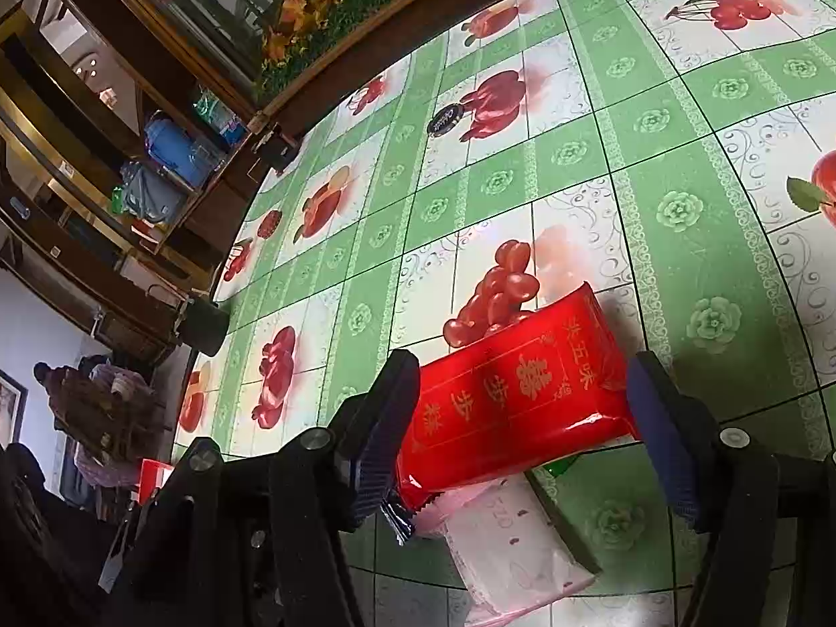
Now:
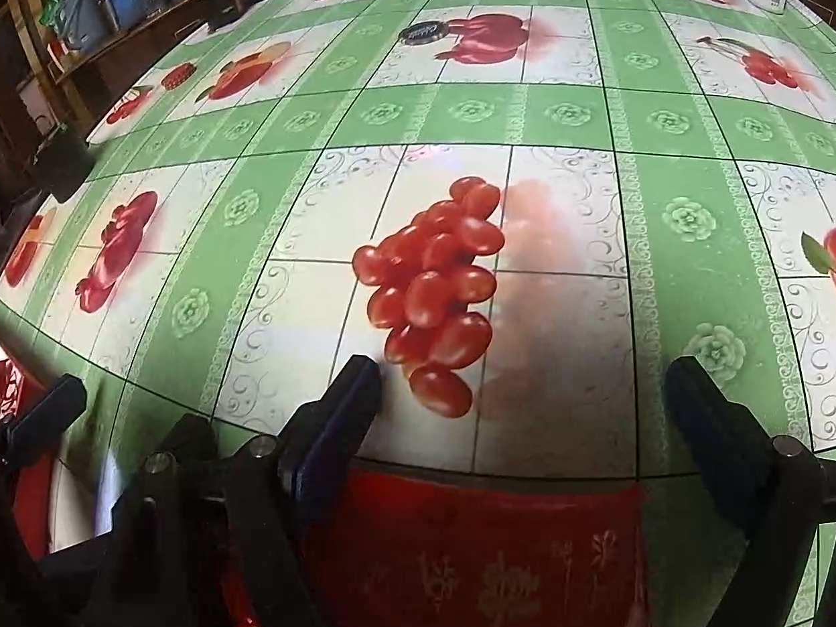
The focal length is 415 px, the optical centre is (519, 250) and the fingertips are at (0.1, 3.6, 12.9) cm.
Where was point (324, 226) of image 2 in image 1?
[419, 315]
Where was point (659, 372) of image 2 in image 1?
[668, 351]
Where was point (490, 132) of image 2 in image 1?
[514, 197]
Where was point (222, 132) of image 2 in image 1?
[325, 264]
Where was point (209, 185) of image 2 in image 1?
[330, 309]
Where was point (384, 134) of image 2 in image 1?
[440, 228]
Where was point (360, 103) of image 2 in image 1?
[417, 206]
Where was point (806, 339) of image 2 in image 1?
[801, 283]
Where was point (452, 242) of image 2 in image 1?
[504, 297]
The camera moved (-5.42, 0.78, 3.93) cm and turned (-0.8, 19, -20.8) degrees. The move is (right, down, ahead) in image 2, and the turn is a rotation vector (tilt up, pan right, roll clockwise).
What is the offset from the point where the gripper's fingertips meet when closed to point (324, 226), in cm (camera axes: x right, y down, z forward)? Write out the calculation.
Match in image 1: (419, 315)
Lens distortion: too large to triangulate
Depth ≈ 15.7 cm
Right of the camera ≈ -8.0 cm
Down from the camera ≈ -1.0 cm
From the fingertips = (right, down, depth) − fingertips = (-8.0, -1.0, 15.7) − (0.1, 3.6, 12.9) = (-8.1, -4.6, 2.8) cm
Between the fingers? no
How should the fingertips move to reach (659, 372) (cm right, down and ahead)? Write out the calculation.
Match in image 1: (668, 351)
Lens distortion: small
Without the rotation = (668, 351) rotated by (0.8, -19, 20.8) degrees = (485, 360)
Shift in x = 485 − 659 = -174 px
Pixels from centre = 485 − 519 = -34 px
Depth = (focal length × move right − pixels from centre × move ahead) / shift = (415 × (-5.42) − (-34) × 3.93) / (-174) = (-2249.3 − (-133.62)) / (-174) = -2115.68 / (-174) = 12.2 cm
Right of the camera ≈ 4.4 cm
Down from the camera ≈ 3.9 cm
From the fingertips = (right, down, depth) − fingertips = (4.4, 3.9, 12.2) − (0.1, 3.6, 12.9) = (4.3, 0.3, -0.7) cm
Between the fingers? maybe
